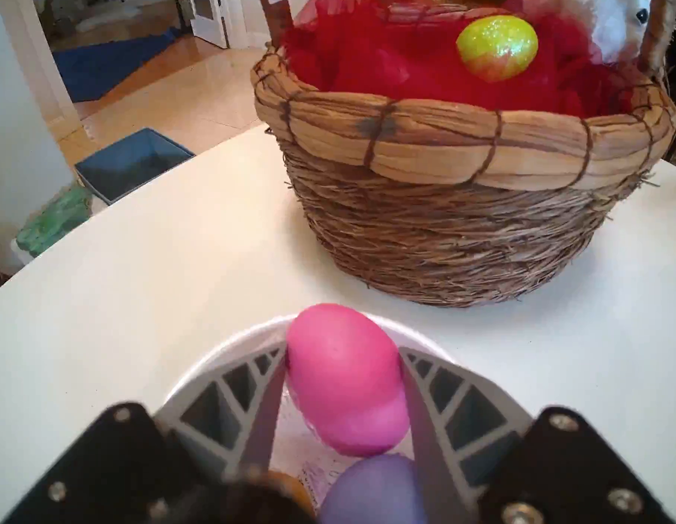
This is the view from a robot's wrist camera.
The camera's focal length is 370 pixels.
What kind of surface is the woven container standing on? It is standing on a white tabletop with a curved edge.
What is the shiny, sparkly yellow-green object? It is a glittery decorative egg.
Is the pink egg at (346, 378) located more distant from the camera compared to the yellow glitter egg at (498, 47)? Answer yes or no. No.
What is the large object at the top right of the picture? It is a woven basket with red netting inside.
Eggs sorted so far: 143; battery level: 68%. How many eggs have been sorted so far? So far, 143 eggs have been sorted.
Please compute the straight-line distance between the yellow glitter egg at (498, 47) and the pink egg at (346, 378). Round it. 17 centimeters.
